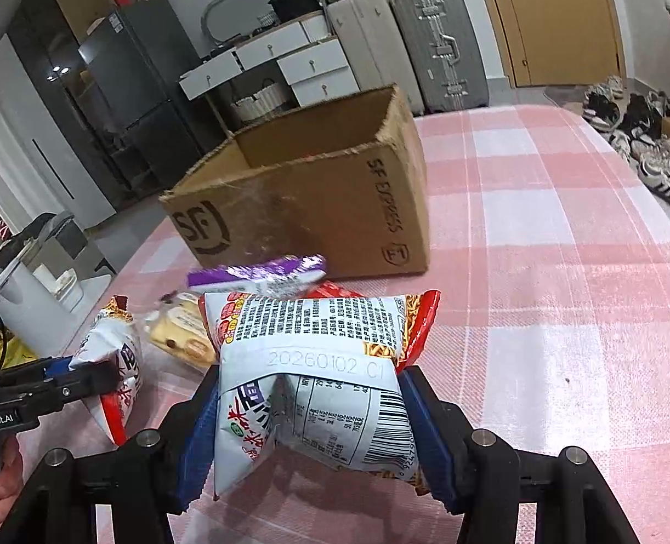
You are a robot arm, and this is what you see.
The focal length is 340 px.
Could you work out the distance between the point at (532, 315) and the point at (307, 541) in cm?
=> Approx. 20.3 cm.
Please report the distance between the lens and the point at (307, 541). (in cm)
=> Approx. 14.5 cm.
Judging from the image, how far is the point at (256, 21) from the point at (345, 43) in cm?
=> Approx. 86.1 cm.
